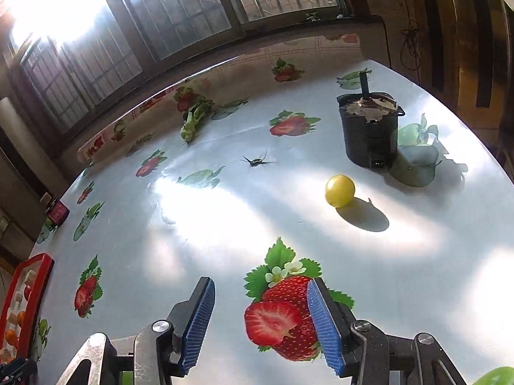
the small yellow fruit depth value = 6.9 in
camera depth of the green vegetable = 16.1 in
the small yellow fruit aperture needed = 1.0 in
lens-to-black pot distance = 6.9 in
